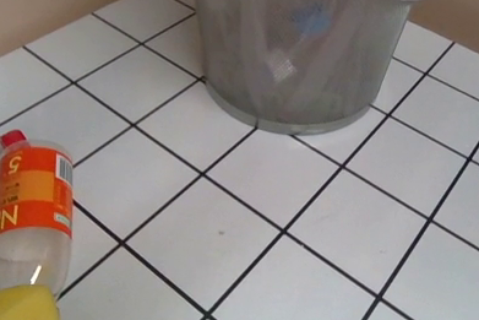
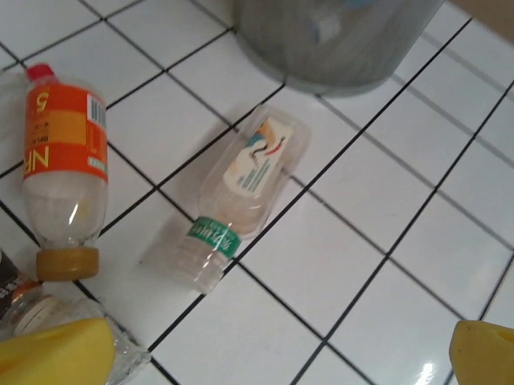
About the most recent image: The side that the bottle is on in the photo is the left.
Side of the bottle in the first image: left.
